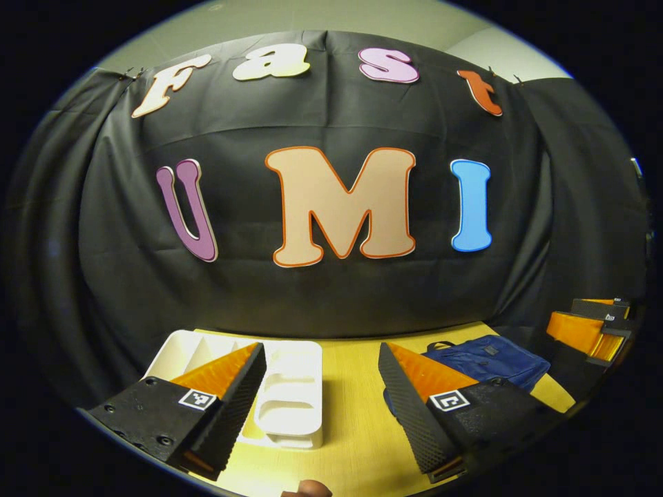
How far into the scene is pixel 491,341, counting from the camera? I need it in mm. ~471 millimetres
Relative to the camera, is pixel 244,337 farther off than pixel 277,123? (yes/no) Yes
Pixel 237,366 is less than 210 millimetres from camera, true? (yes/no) Yes
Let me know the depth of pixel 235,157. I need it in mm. ~434 millimetres
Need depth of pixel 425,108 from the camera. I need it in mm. ~429 millimetres
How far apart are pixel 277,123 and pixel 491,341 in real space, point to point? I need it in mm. ~873 millimetres
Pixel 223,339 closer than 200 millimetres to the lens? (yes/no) No
